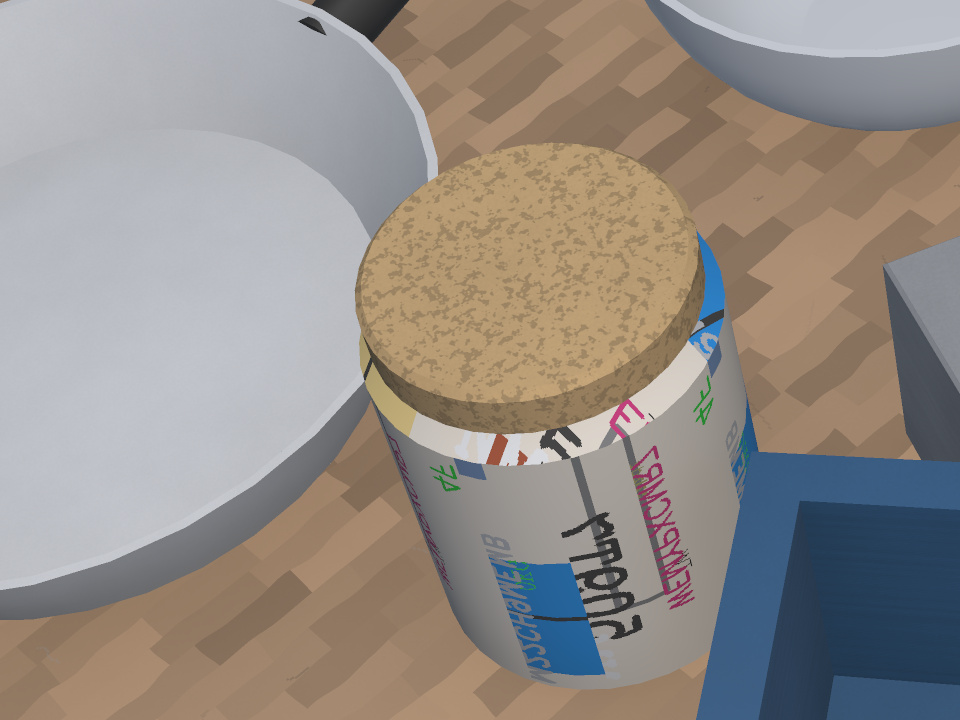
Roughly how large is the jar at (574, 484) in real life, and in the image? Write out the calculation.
Actual size ≈ 13.8 cm
Endpoints: (505, 149), (617, 686)
Apparent size = √((617 - 505)² + (686 - 149)²) = 549 px
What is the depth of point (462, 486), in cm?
58.1
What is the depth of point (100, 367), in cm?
74.9
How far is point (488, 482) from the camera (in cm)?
57.6
